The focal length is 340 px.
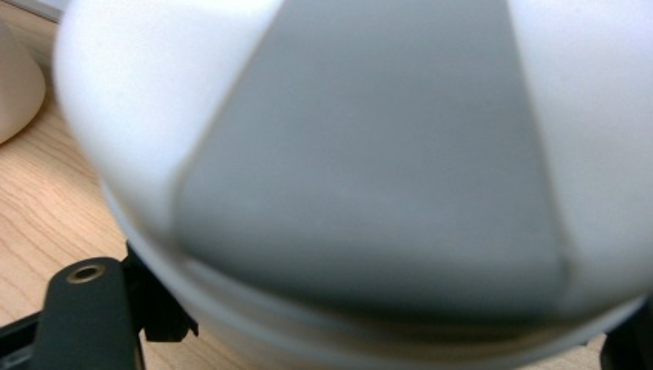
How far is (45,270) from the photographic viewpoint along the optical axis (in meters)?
0.135

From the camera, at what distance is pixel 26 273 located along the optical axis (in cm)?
13.4

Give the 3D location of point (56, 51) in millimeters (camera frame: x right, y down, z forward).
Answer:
(-167, -83, 206)

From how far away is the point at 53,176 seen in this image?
160mm

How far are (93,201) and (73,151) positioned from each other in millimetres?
36

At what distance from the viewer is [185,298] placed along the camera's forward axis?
8.4 centimetres

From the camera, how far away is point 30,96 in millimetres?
172

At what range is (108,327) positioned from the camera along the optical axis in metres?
0.055

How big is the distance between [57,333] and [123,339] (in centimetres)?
1.1

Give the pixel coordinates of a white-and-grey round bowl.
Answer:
(370, 171)

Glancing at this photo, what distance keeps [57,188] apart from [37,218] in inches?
0.62

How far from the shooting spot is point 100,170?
0.155 meters

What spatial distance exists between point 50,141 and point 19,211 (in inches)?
1.67

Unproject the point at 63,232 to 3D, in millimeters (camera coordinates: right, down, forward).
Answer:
(-114, 20, 145)

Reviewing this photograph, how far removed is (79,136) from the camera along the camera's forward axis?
0.557 feet
